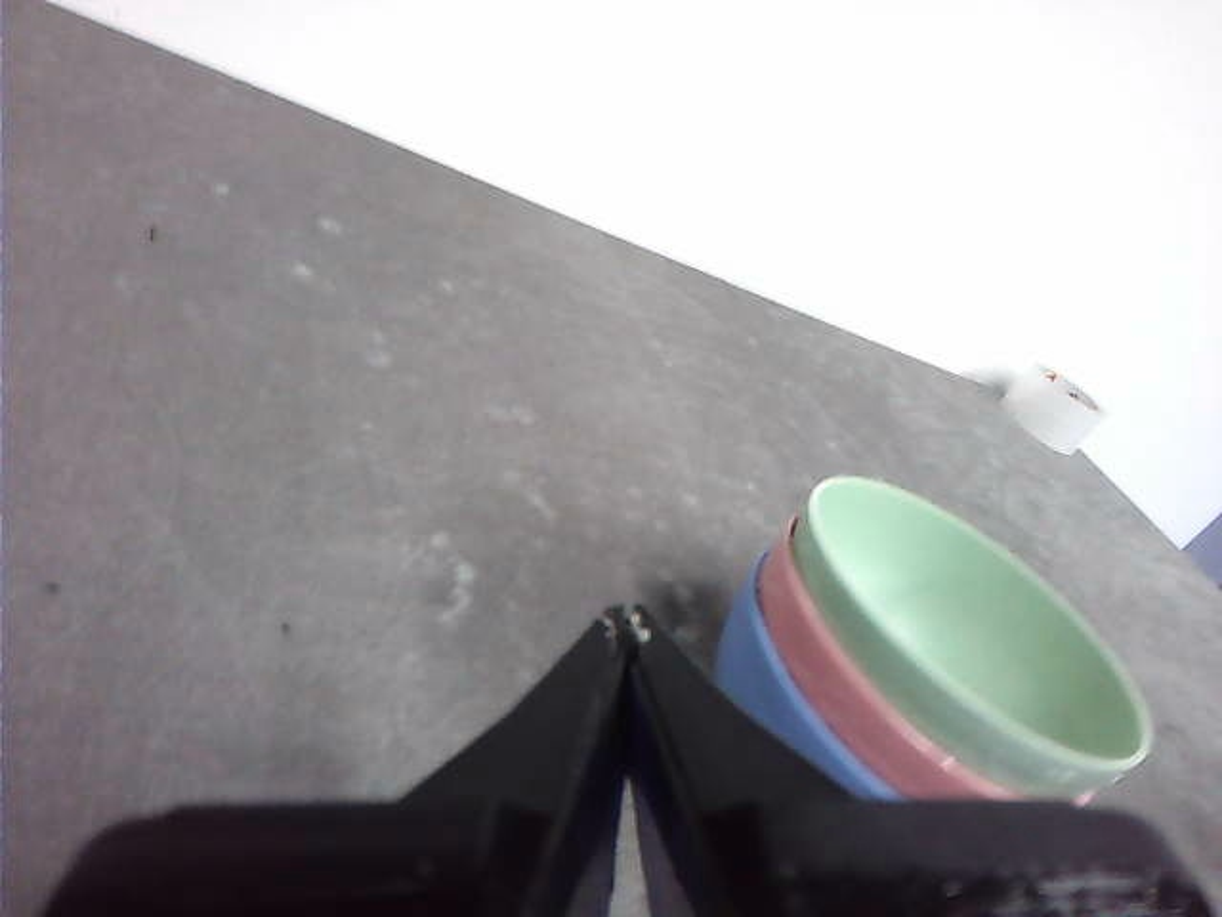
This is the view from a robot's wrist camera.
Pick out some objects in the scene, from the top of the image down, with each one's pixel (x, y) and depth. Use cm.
1. white cylinder: [1051, 407]; 105.0 cm
2. green bowl: [974, 648]; 40.2 cm
3. blue bowl: [751, 671]; 32.0 cm
4. pink bowl: [825, 675]; 29.2 cm

